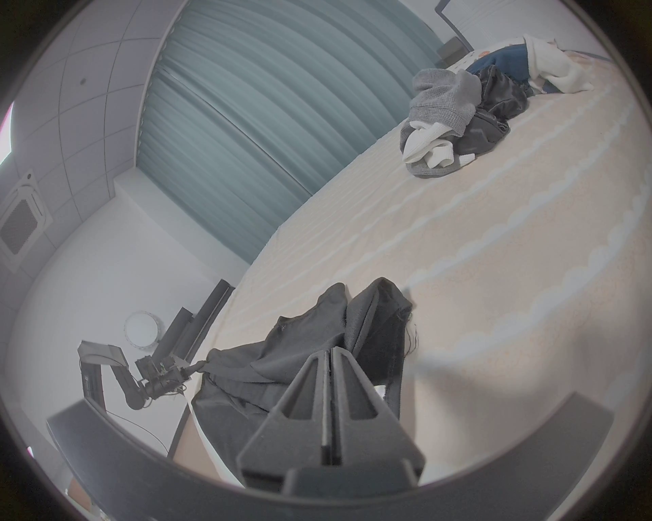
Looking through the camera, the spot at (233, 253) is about 2528 mm away.
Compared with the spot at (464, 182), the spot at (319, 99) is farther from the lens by 900 mm.
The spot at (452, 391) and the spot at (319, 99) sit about 1682 mm from each other.
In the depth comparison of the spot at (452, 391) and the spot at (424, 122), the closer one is the spot at (452, 391).
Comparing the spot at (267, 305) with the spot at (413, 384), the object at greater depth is the spot at (267, 305).
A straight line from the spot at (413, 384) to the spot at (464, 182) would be 241 mm long.
